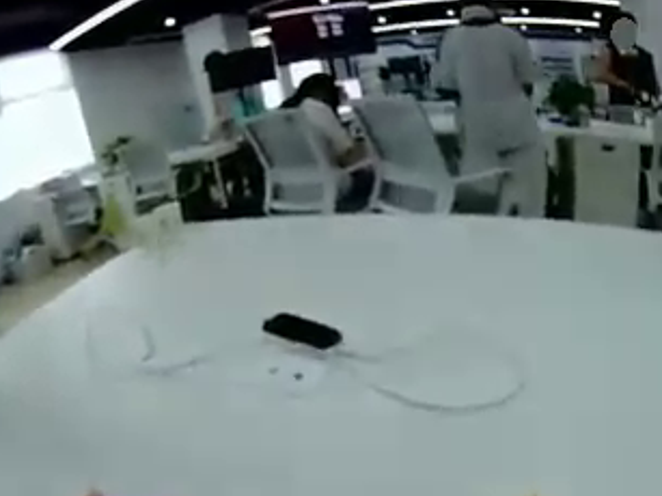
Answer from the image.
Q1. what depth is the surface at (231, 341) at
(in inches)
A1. 22.7 in

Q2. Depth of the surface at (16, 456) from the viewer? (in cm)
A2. 40.1 cm

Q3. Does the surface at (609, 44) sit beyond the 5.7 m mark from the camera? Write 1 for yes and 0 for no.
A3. 0

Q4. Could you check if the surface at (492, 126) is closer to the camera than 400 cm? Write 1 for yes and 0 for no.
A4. 1

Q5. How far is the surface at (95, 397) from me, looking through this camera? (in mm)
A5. 494 mm

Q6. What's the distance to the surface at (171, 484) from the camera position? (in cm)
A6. 34.6 cm

